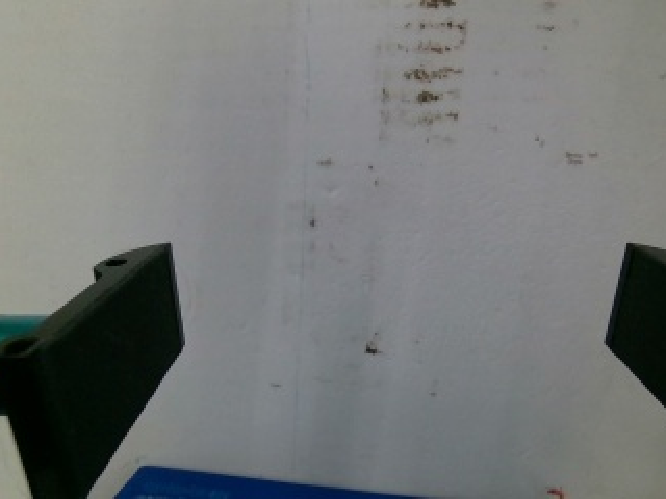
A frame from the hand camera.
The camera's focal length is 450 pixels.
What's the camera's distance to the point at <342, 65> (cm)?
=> From the viewpoint of this photo, the point at <342, 65> is 22.7 cm away.
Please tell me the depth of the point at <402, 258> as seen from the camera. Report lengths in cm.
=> The distance between the lens and the point at <402, 258> is 23.8 cm.
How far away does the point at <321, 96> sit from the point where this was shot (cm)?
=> In this image, the depth of the point at <321, 96> is roughly 23.0 cm.
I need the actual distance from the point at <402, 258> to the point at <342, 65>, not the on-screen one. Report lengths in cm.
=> A straight line from the point at <402, 258> to the point at <342, 65> would be 10.3 cm long.
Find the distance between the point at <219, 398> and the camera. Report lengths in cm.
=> The estimated depth of the point at <219, 398> from the camera is 26.0 cm.
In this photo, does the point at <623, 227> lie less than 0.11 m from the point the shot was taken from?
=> No
